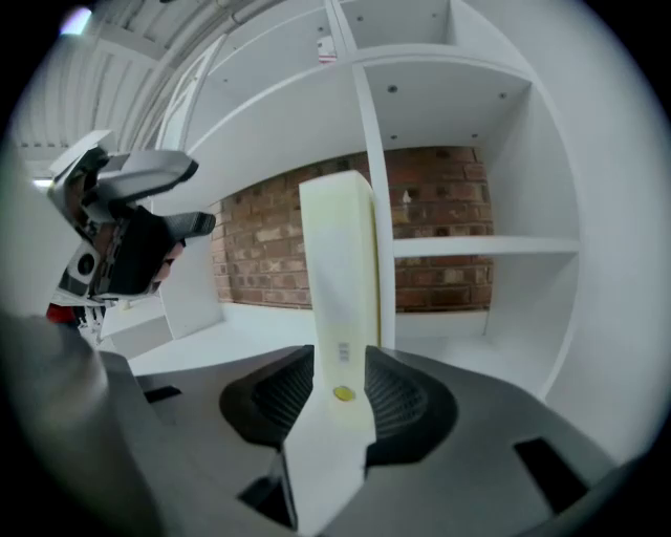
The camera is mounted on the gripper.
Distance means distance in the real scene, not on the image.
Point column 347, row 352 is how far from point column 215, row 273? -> ~82.0 centimeters
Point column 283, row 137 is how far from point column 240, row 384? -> ~39.2 centimeters
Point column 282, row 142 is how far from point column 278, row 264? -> ~38.3 centimeters
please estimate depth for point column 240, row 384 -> ~4.9 centimeters
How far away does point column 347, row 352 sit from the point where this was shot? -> ~14.4 centimeters
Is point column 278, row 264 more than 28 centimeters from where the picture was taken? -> Yes
